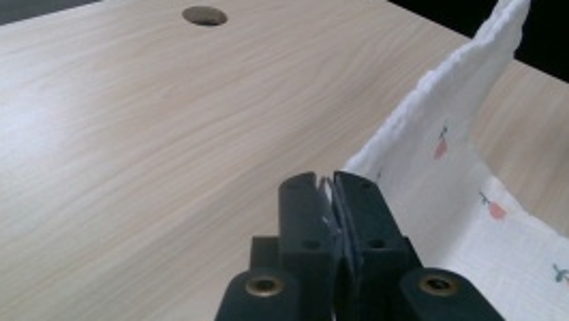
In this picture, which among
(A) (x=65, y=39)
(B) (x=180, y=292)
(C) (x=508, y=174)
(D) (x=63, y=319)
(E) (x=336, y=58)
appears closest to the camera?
(D) (x=63, y=319)

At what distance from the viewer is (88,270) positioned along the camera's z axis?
10.19 inches

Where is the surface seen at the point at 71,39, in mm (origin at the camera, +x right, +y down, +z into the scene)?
(-200, -113, 438)

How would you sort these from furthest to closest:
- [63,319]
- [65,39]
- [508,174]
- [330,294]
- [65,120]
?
[65,39]
[508,174]
[65,120]
[63,319]
[330,294]

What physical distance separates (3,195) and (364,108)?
299mm

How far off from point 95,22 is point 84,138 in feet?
0.592

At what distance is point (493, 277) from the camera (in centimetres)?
30.4

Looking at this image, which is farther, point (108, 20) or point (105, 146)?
point (108, 20)

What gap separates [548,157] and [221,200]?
30.4cm

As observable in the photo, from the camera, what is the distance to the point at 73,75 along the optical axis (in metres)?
0.395

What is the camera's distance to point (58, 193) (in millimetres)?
298

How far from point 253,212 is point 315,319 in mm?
237

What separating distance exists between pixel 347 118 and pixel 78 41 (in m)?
0.260

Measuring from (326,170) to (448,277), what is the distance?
11.29 inches

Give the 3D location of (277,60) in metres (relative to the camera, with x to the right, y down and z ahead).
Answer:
(-0.008, -0.099, 0.471)

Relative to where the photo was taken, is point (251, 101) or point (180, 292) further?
point (251, 101)

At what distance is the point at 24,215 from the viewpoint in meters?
0.280

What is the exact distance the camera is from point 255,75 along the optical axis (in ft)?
1.457

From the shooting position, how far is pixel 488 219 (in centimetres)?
34.5

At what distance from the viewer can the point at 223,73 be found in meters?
0.437

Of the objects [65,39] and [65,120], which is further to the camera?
[65,39]

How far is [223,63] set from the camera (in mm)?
452

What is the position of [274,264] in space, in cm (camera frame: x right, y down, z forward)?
(-0.2, 1.9, 8.5)
